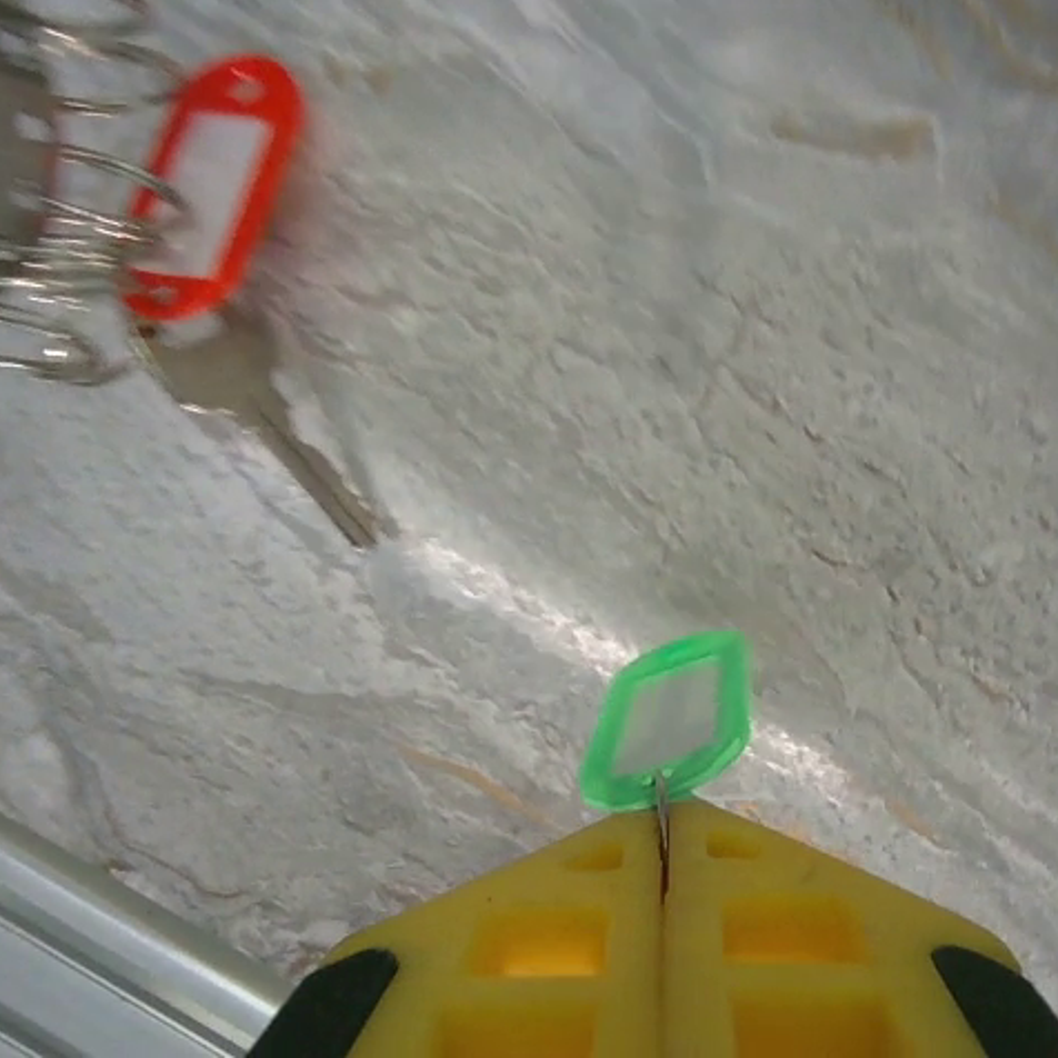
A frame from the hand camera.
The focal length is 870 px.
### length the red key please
I'd put the red key at 48 millimeters.

